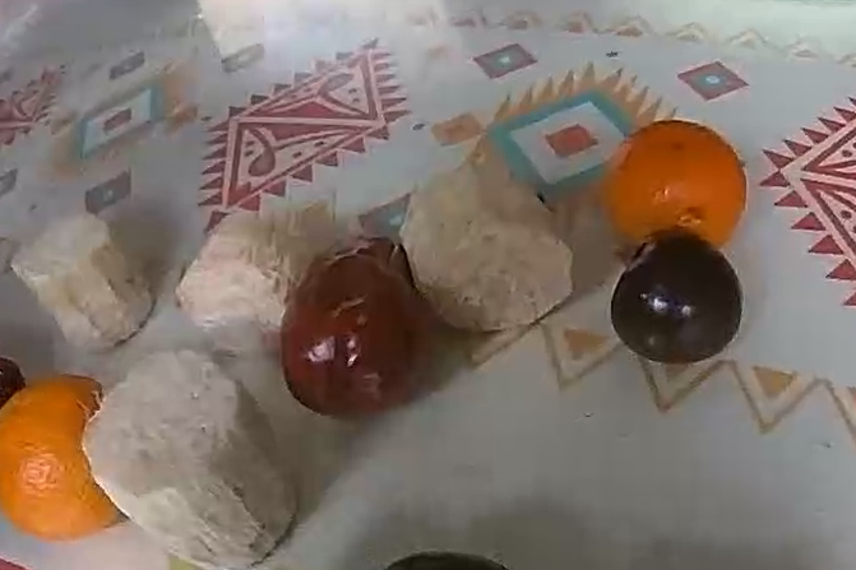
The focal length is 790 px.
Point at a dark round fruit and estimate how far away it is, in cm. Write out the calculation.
Location: (352, 338)
Edge pixels: (281, 361), (424, 304)
Apparent size = √((424 - 281)² + (361 - 304)²) = 154 px
Real size ≈ 3.0 cm
Distance = focal length · real size / apparent size = 790 · 3.0 / 154 = 15.4 cm
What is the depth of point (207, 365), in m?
0.140
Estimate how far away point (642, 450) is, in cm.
14.5
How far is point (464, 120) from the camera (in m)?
0.228
